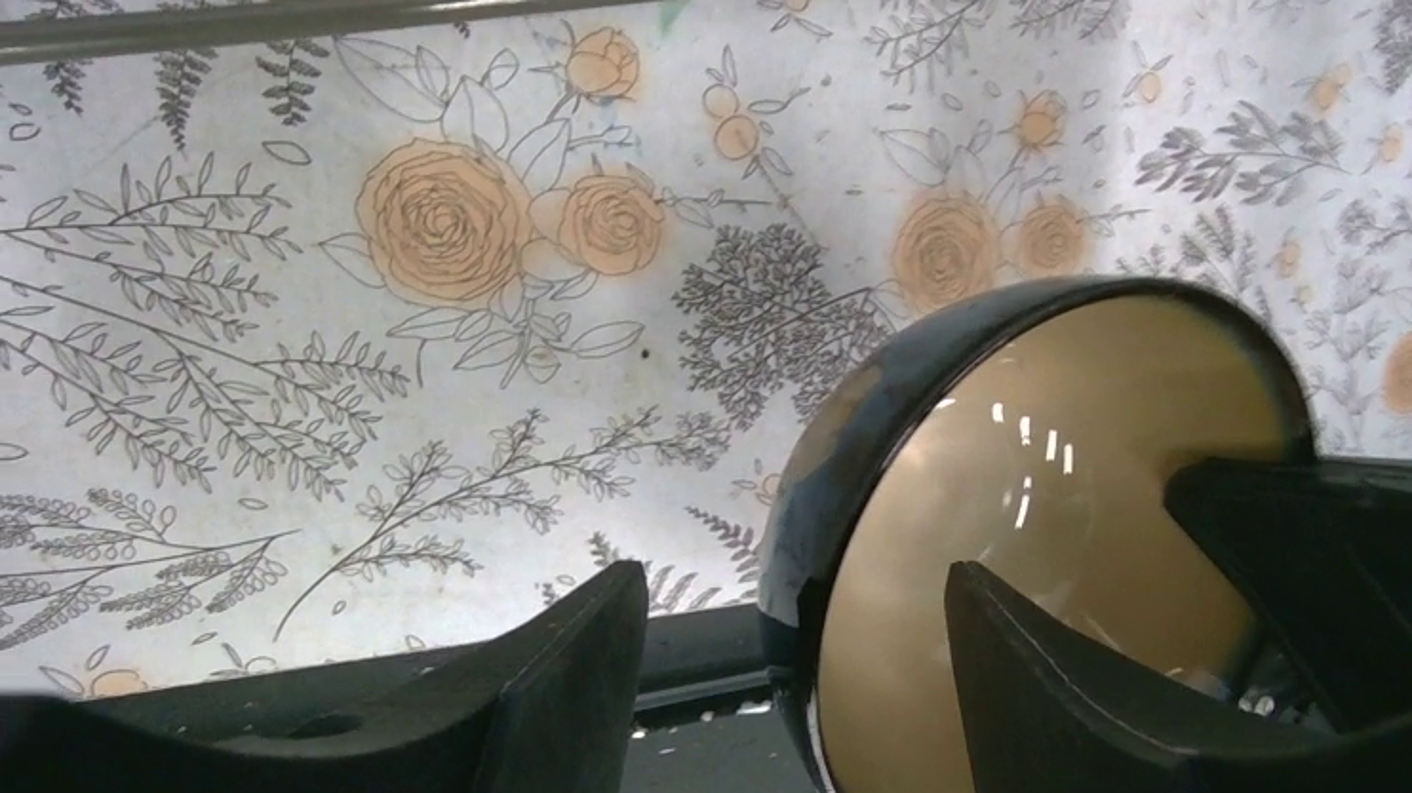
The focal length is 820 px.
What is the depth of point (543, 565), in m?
0.23
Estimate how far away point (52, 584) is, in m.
0.19
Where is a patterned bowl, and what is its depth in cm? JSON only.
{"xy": [994, 444], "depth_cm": 18.2}
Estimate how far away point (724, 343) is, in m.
0.24
